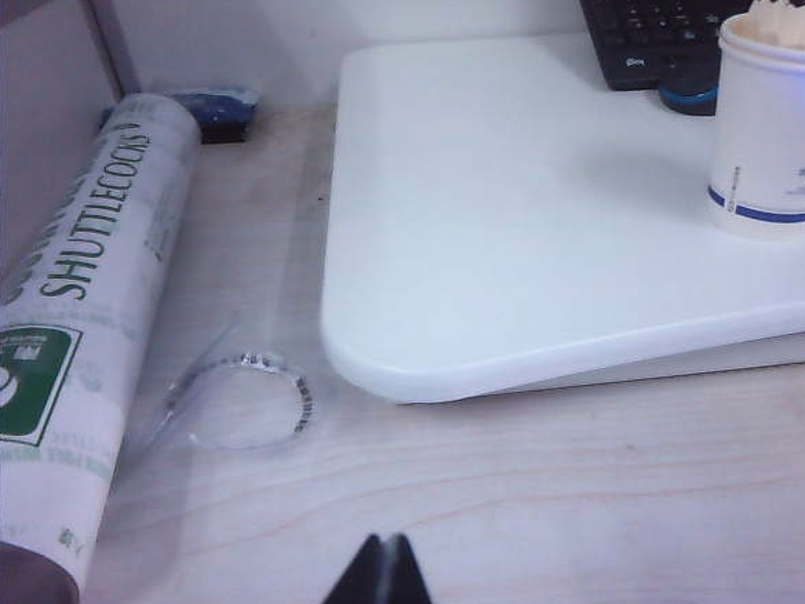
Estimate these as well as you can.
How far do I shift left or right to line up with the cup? right: 15.1 cm
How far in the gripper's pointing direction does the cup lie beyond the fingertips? 20.7 cm
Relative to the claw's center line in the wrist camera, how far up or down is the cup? up: 2.0 cm
